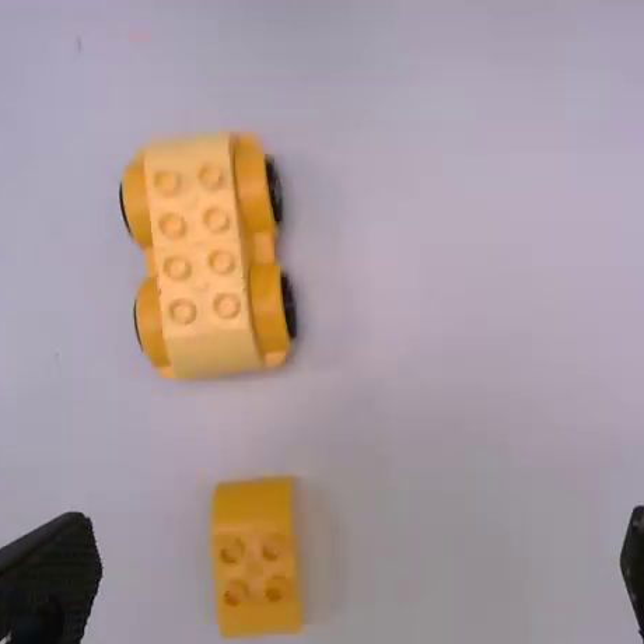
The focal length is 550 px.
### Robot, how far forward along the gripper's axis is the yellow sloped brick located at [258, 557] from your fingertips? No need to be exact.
About 3 inches

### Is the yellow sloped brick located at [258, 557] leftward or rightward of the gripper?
Left

